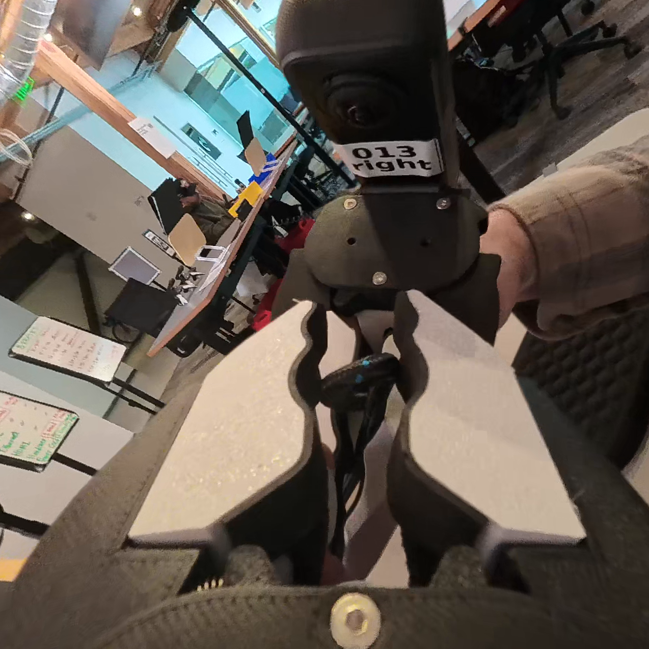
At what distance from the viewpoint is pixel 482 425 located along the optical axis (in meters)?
0.077

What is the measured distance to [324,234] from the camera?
17.9 cm

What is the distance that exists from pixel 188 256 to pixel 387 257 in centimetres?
275.7

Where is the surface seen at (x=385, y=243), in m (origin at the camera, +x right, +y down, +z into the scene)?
(0.026, -0.032, 0.167)

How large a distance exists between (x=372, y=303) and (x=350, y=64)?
86 millimetres

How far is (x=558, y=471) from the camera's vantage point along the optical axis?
67 millimetres

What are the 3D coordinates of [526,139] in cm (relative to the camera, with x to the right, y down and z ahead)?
(111.5, -100.2, 217.8)

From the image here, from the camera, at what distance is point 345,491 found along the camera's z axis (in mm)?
140

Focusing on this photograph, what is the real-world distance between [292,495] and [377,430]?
74mm

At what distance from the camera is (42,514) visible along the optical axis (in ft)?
12.547

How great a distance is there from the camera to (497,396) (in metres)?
0.084

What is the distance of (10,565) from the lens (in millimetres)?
413

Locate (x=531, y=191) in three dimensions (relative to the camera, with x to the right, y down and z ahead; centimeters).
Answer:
(11.8, -7.4, 22.4)

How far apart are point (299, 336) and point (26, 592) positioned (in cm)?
6.8

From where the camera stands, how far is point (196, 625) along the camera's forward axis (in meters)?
0.049

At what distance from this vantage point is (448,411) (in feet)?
0.266

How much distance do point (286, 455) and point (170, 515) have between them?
0.80 inches
